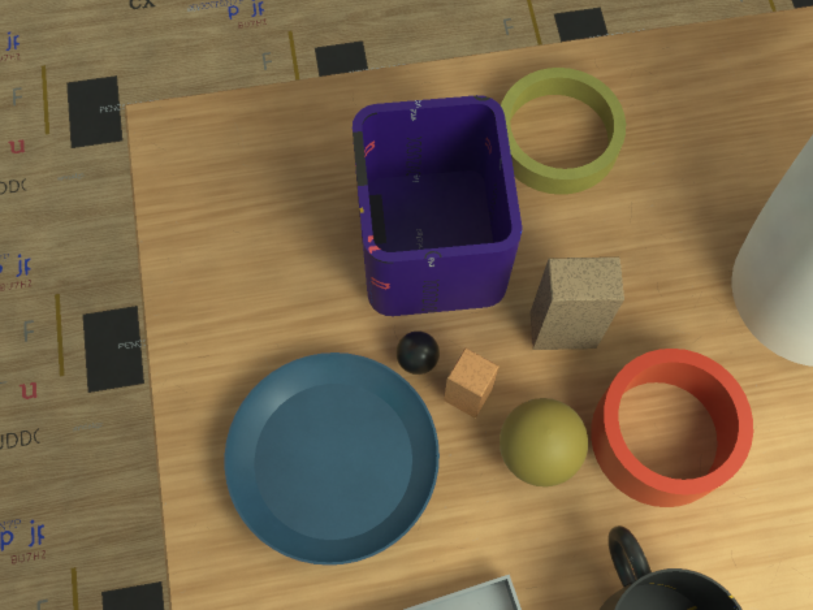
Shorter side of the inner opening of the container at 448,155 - 3 in
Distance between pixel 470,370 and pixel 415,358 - 2 in
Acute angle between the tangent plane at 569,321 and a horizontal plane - 90 degrees
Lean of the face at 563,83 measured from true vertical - 2 degrees
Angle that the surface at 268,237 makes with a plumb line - 90 degrees
